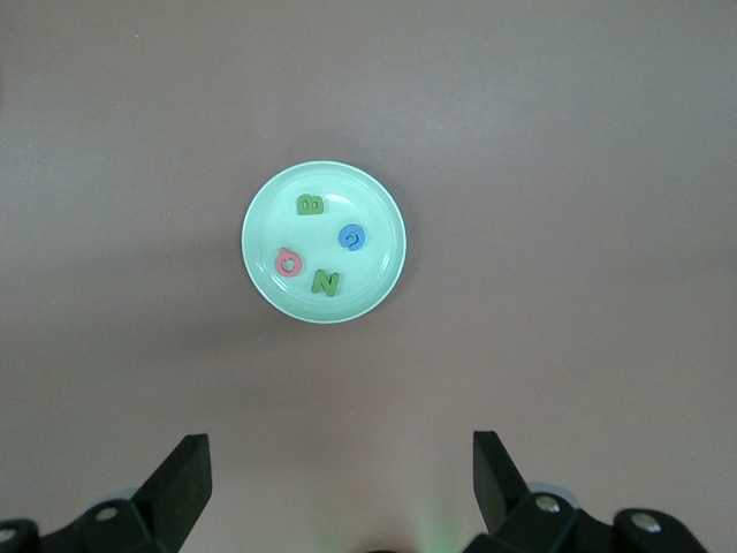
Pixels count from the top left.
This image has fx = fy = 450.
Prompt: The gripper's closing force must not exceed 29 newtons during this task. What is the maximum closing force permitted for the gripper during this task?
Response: 29 newtons

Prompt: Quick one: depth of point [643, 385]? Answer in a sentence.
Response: I'd say 618 millimeters.

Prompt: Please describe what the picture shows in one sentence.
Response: A round mint-green plate holding four small colourful character-shaped pieces rests on a plain greyish surface, with two black gripper jaws visible at the bottom.

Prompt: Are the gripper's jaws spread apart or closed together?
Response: The gripper's jaws are spread apart.

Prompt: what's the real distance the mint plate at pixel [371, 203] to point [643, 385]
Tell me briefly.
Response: Close to 456 millimeters.

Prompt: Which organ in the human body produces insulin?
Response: The pancreas

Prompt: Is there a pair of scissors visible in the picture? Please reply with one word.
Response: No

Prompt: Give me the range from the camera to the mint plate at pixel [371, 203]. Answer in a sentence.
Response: It's 548 millimeters away.

